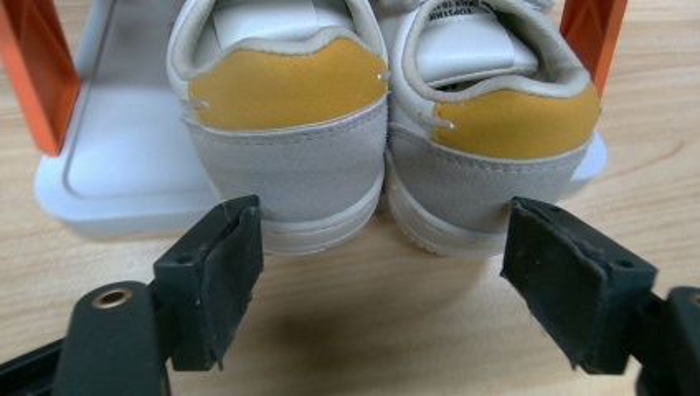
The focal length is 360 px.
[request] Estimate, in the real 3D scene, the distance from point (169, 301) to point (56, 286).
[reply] 0.096 metres.
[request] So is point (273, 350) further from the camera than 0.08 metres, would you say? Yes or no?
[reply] Yes.
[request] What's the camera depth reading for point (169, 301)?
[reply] 0.064 metres.
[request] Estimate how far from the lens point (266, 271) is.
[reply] 0.136 metres.
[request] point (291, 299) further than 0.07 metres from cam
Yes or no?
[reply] Yes.
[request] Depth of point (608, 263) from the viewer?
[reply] 0.064 metres.
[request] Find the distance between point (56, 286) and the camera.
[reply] 0.126 metres.
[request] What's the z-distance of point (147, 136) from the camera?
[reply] 0.151 metres.
